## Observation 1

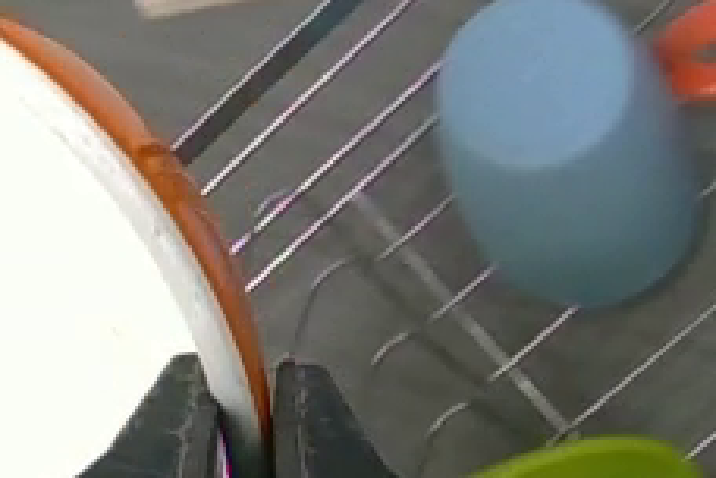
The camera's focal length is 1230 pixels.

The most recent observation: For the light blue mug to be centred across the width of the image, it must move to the left.
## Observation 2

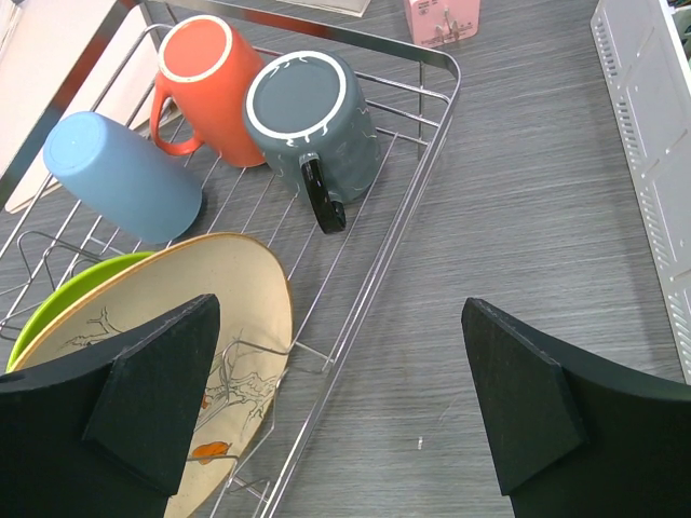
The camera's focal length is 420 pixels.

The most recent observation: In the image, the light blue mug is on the left.
